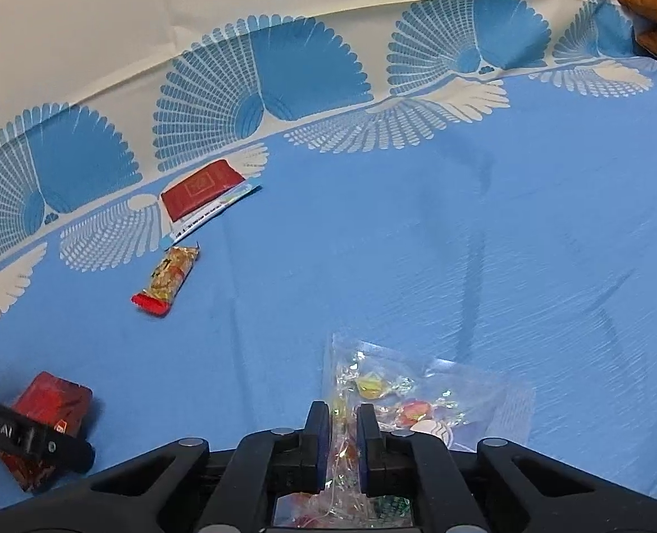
Tell me which of the spot at pixel (373, 223) and the spot at pixel (547, 368) is more distant from the lens.
the spot at pixel (373, 223)

What margin of depth does the spot at pixel (147, 61) have over the spot at pixel (188, 463)?
around 35.1 centimetres

Estimate how far the spot at pixel (188, 463) lies from the spot at pixel (483, 322) in the physical scene.
around 16.2 centimetres

Could you estimate how far the spot at pixel (483, 322) is from the camera?
around 19.7 centimetres

Could you tell me how far apart the spot at pixel (547, 368) and the spot at pixel (373, 223) really are?
around 16.0 centimetres

